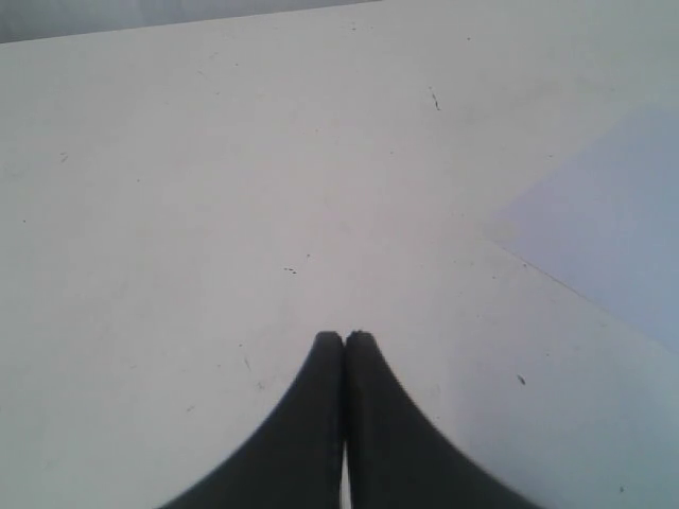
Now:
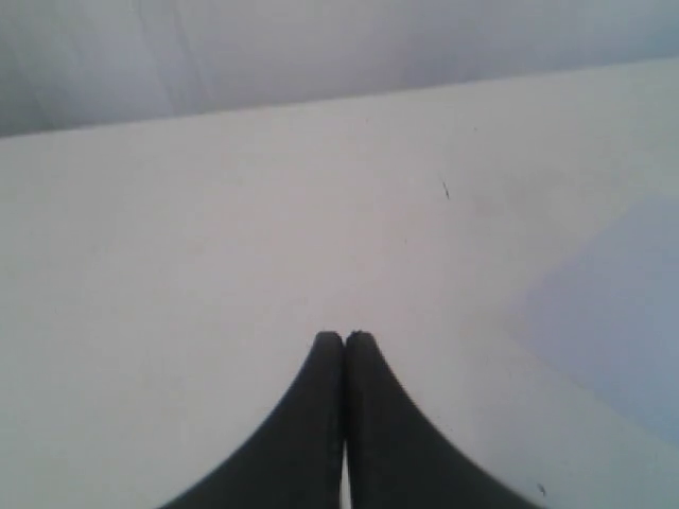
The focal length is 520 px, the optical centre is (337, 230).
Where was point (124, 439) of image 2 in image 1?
[104, 344]
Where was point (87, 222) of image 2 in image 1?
[56, 128]
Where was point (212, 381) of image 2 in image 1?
[193, 288]
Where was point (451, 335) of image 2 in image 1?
[438, 241]
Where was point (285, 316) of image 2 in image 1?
[268, 224]
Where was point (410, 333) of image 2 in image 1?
[396, 240]
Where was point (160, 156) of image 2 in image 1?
[131, 59]
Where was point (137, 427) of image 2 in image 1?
[117, 333]
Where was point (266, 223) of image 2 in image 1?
[247, 129]
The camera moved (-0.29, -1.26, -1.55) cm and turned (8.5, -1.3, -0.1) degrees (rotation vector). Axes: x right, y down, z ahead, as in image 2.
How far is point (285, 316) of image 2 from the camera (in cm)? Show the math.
Match in image 1: (268, 224)
Lens distortion: small
Without the rotation = (268, 224) rotated by (-8.5, 1.3, 0.1) degrees = (279, 301)
Parallax in y = 301 - 316 = -15 px
Pixels from centre = 301 - 230 = 71 px
Depth = (focal length * move down - pixels from centre * move ahead) / parallax = (520 * (-1.26) - 71 * (-1.55)) / (-15) = (-655.2 - (-110.05)) / (-15) = -545.15 / (-15) = 36.3 cm
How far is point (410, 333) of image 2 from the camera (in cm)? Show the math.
Match in image 1: (396, 240)
Lens distortion: small
Without the rotation = (396, 240) rotated by (-8.5, 1.3, 0.1) degrees = (409, 318)
Parallax in y = 318 - 333 = -15 px
Pixels from centre = 318 - 230 = 88 px
Depth = (focal length * move down - pixels from centre * move ahead) / parallax = (520 * (-1.26) - 88 * (-1.55)) / (-15) = (-655.2 - (-136.4)) / (-15) = -518.8 / (-15) = 34.6 cm
